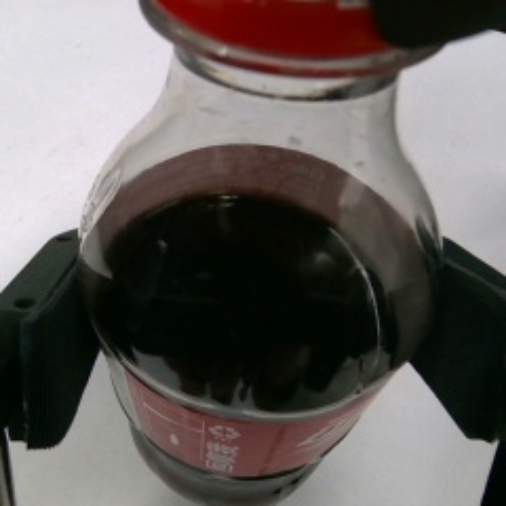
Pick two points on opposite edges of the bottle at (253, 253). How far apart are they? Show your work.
Physical span ≈ 6.5 cm
Opposite edges: (81, 253), (439, 253)
Span in the image = 439 - 81 = 358 px
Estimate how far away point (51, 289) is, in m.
0.08
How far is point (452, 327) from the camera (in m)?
0.09
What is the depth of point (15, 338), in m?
0.07
